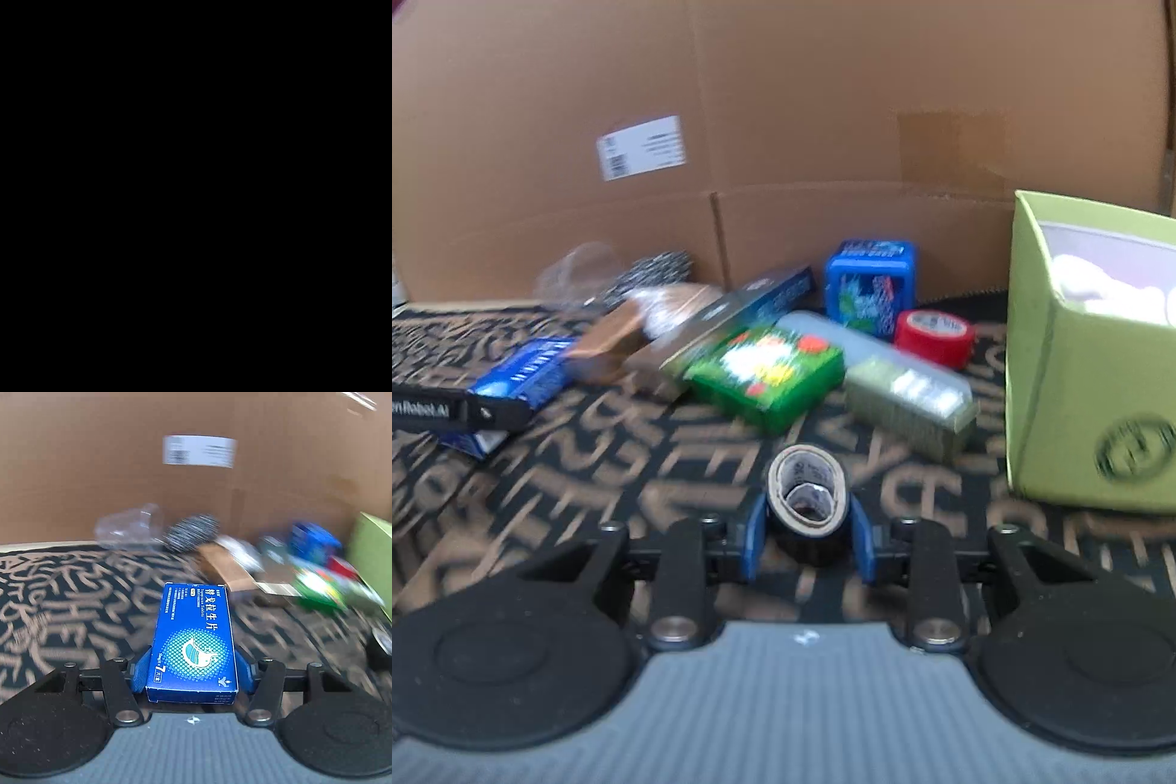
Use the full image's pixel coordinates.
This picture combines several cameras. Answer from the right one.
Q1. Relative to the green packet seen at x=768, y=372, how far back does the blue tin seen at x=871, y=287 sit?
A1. 3.7cm

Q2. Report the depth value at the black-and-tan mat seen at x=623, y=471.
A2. 20.2cm

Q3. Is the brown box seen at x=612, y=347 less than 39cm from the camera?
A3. yep

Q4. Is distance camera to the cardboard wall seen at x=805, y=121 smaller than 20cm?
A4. nope

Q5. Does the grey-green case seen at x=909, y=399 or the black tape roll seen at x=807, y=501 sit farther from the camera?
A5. the grey-green case

